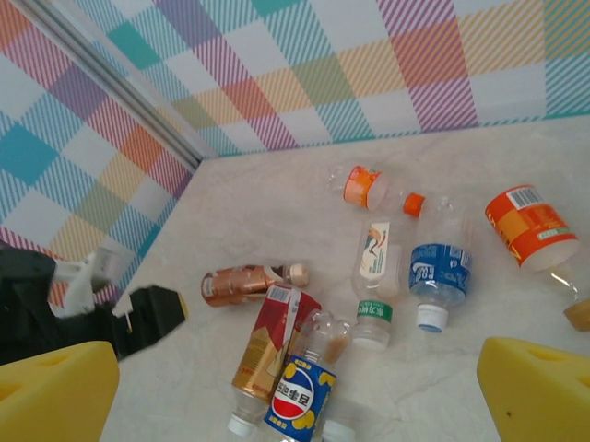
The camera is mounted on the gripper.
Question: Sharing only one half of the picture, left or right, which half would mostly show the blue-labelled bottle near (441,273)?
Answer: Right.

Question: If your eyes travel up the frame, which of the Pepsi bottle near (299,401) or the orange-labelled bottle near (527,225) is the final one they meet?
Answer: The orange-labelled bottle.

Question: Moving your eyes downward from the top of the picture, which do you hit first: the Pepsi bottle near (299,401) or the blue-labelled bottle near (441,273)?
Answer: The blue-labelled bottle.

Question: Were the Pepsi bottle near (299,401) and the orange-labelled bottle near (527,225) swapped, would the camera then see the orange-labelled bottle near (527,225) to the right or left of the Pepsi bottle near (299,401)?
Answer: Left.

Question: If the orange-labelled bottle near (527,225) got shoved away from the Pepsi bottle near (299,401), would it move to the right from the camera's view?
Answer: Yes.

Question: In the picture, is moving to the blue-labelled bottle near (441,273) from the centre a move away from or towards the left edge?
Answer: Away from.

